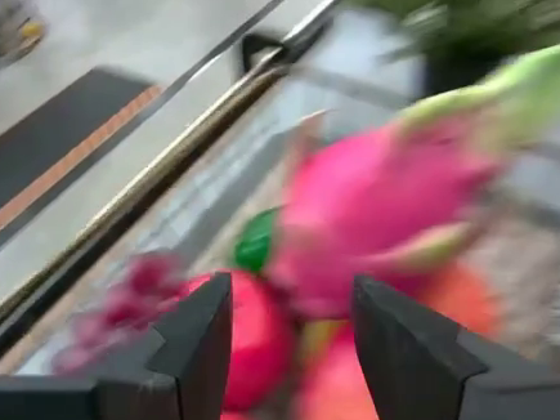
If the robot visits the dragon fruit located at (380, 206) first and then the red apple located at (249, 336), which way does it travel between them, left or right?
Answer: left
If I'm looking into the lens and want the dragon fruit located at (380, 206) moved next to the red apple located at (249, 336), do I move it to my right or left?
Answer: right
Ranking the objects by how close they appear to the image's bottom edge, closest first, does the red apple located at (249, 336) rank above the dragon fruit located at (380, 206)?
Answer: yes
